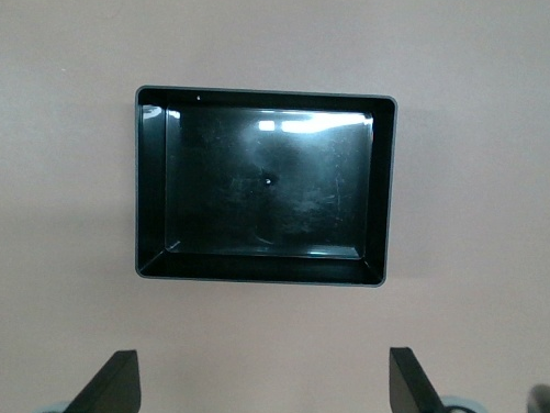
### Quick one: depth of point (25, 279)?
669 mm.

### Tell me if point (307, 291) is beyond 340 mm from the camera. True or false?
True.

### How far back from the lens is point (496, 11)?
587 mm.

### Guess how far point (25, 225) is from the lens.
658 mm.

### Tell me if point (293, 218) is nearer to the camera than 1000 mm. True or false?
True.

